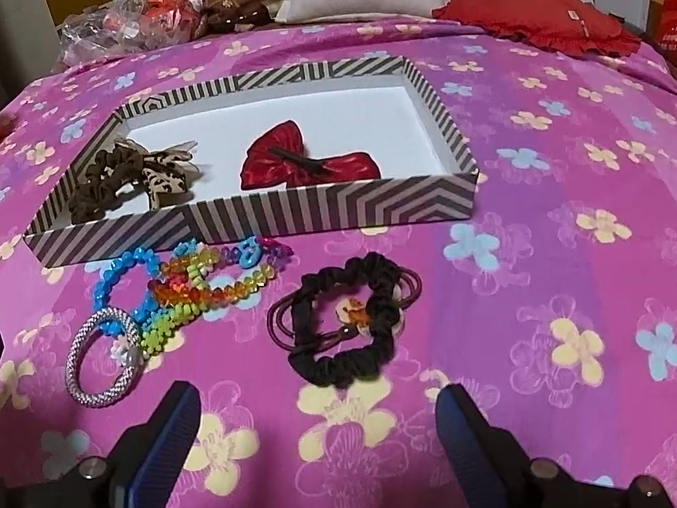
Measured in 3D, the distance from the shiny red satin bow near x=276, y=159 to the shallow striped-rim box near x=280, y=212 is 6.7 centimeters.
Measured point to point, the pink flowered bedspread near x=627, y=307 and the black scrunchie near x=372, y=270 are 15.6 centimeters apart.
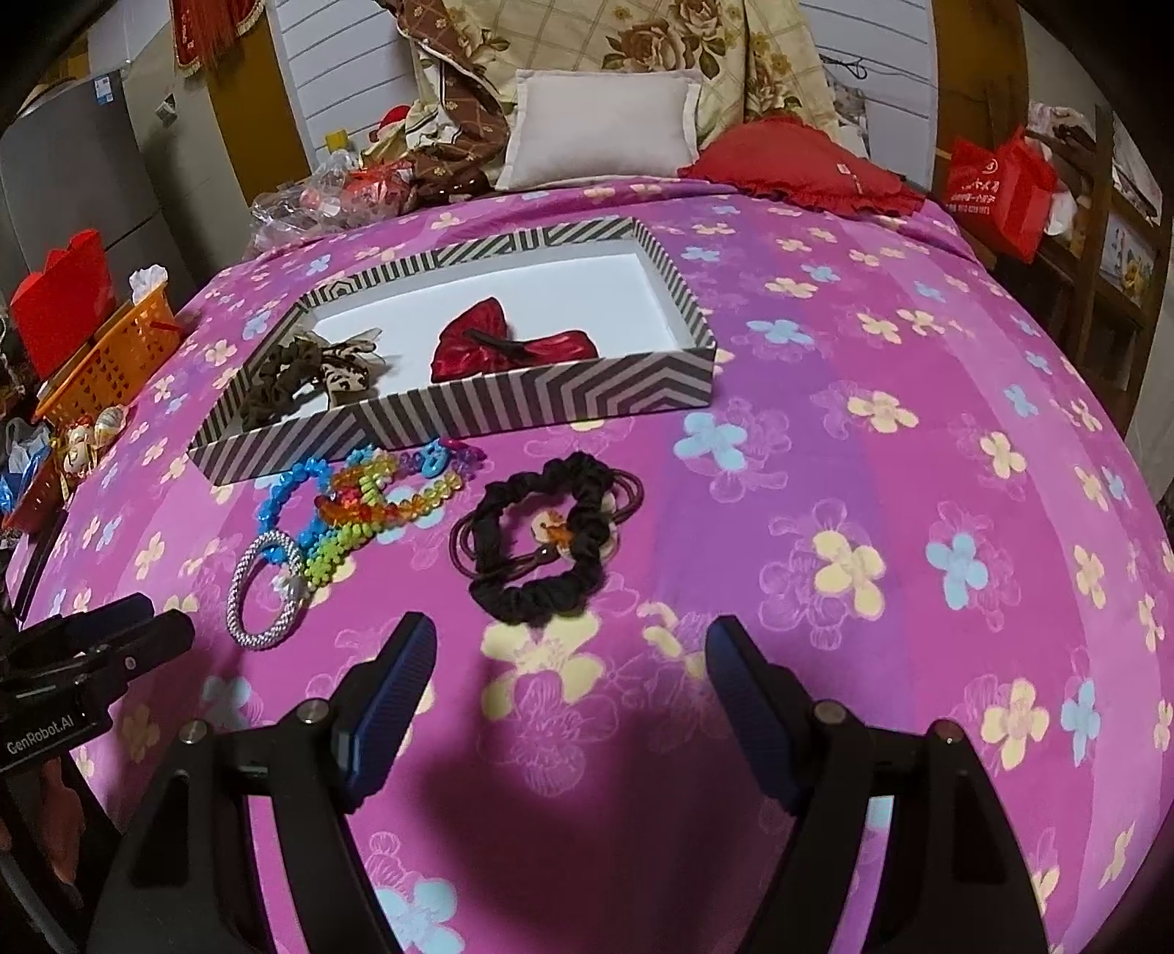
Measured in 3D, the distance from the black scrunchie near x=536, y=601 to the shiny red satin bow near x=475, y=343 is 16.9 centimeters.
